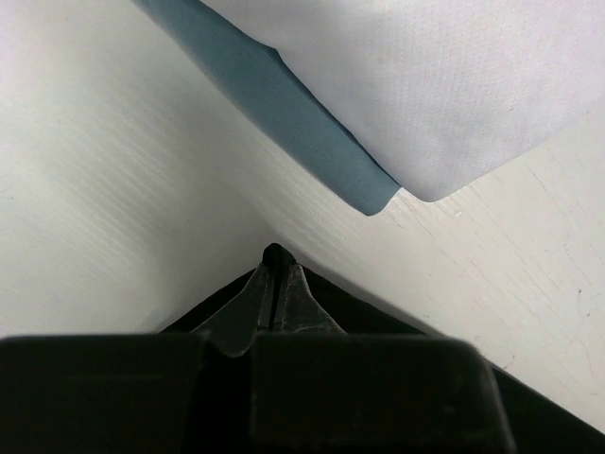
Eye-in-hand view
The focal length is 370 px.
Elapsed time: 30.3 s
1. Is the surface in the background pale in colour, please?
Yes, the surface is pale.
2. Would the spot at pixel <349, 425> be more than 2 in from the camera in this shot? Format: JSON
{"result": false}
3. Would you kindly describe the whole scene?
A pale, lightly marked surface fills the background, with white material lying over a blue-grey piece toward the top right. Dark gripper jaws reach in from the bottom edge, with black material around their tip that extends toward the lower right.
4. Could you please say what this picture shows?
It shows a close view of white, blue-grey and black fabric-like items on a pale surface, with a dark gripper at the bottom edge.
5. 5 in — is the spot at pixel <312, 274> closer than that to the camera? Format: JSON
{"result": false}
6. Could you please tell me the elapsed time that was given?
30.3 s
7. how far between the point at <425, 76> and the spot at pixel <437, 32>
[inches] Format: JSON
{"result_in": 0.4}
